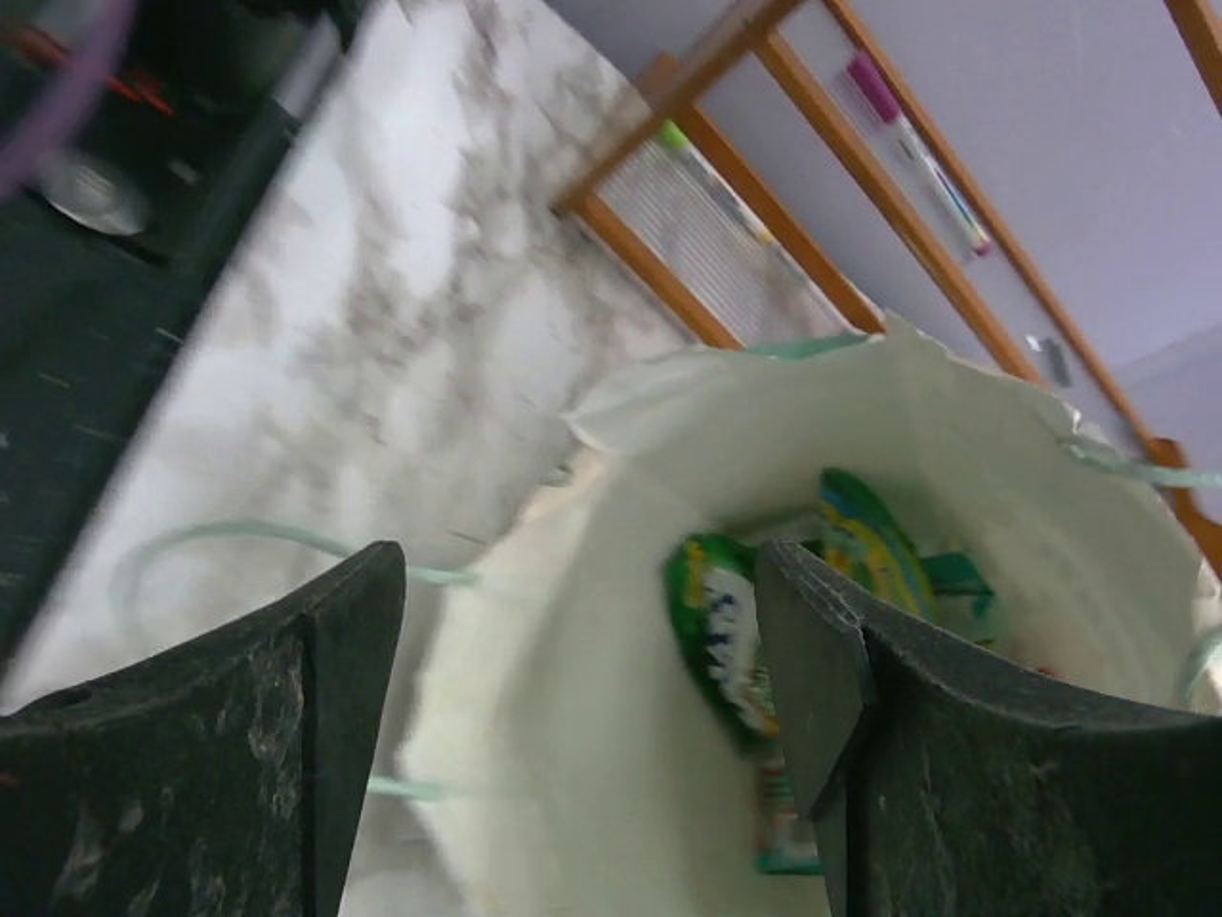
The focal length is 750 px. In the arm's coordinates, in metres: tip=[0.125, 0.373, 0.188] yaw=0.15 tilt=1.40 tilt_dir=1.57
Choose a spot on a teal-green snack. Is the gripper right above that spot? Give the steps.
Teal-green snack: pixel (711, 572)
Spot straight below the gripper: (273, 682)
Gap right in the image ≈ 0.194 m
Gap up in the image ≈ 0.072 m
Image right, in the arm's axes = (cos(yaw), sin(yaw)) = (cos(0.15), sin(0.15)) = (0.989, 0.149)
Image up, in the arm's axes = (-sin(yaw), cos(yaw)) = (-0.149, 0.989)
Move = gap right × image right + gap up × image up = 0.194 × (0.989, 0.149) + 0.072 × (-0.149, 0.989) = (0.181, 0.100) m
New position = tip + move = (0.125, 0.373) + (0.181, 0.100) = (0.306, 0.473) m
Distance to move = √(0.181² + 0.100²) = 0.207 m
Lined up (within 0.02 m)? 0.207 ≥ 0.02, so no
